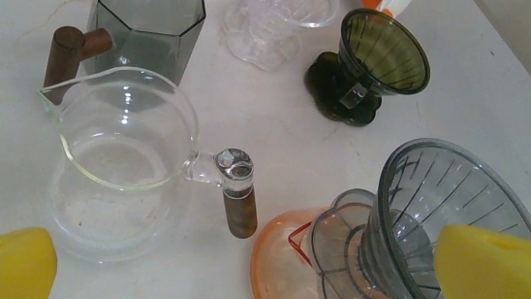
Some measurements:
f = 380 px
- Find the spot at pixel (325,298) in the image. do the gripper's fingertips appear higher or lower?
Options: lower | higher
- higher
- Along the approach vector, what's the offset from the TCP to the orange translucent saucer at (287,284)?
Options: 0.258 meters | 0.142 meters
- 0.142 meters
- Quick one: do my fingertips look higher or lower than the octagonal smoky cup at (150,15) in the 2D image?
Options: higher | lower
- lower
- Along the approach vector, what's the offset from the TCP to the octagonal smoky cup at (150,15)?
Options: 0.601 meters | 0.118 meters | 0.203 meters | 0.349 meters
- 0.203 meters
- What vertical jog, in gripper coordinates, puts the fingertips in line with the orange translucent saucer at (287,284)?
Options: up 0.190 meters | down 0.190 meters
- down 0.190 meters
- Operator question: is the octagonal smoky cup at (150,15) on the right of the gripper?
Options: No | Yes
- No
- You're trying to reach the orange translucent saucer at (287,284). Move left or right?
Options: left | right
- right
